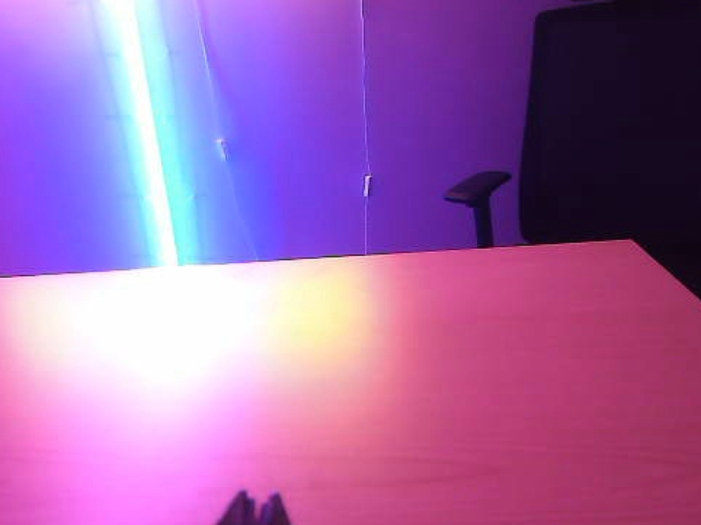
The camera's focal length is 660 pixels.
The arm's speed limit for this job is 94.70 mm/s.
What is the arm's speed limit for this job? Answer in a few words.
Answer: 94.70 mm/s
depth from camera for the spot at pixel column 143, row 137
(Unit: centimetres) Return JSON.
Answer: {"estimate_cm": 188}
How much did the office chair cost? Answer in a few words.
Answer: Can't tell from the photo.
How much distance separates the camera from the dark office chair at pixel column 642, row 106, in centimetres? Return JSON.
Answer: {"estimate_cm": 147}
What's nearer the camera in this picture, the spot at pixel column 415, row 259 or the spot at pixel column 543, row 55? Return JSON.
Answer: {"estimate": "spot at pixel column 415, row 259"}
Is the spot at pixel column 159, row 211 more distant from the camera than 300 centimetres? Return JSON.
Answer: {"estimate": false}
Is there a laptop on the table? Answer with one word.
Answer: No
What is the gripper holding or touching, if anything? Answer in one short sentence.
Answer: The gripper doesn't appear to be holding anything.
